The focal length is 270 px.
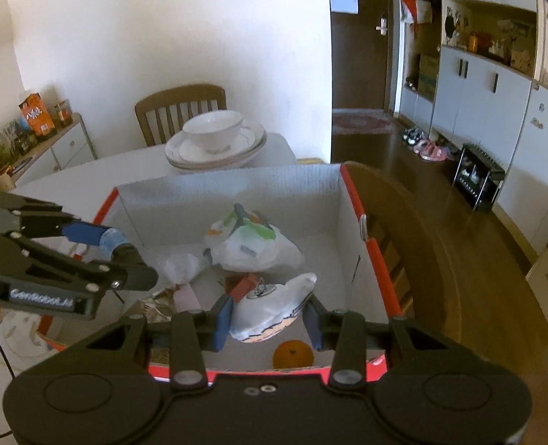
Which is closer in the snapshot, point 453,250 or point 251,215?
point 251,215

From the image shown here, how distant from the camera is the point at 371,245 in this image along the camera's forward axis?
0.653ft

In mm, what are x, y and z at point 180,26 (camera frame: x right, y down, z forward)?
(-400, -870, 904)

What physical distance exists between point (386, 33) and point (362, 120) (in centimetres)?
107.0

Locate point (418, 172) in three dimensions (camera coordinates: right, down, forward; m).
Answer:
(1.099, -0.393, 1.833)

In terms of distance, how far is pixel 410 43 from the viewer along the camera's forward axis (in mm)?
2054

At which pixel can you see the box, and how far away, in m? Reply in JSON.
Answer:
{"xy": [238, 192], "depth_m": 0.311}

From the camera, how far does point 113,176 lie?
0.550m

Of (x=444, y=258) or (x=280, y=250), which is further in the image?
(x=444, y=258)

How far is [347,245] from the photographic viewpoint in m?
0.283

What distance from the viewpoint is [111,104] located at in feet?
3.591

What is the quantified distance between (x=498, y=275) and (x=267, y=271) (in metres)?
1.502

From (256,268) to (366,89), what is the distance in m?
3.011

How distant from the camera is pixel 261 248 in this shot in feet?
0.766

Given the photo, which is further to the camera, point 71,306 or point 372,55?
point 372,55

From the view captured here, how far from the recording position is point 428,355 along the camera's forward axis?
5.9cm

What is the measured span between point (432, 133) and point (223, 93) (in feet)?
6.584

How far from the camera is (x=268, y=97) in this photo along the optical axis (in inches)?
46.71

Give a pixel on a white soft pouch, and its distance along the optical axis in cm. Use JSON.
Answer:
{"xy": [270, 307], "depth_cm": 12.6}
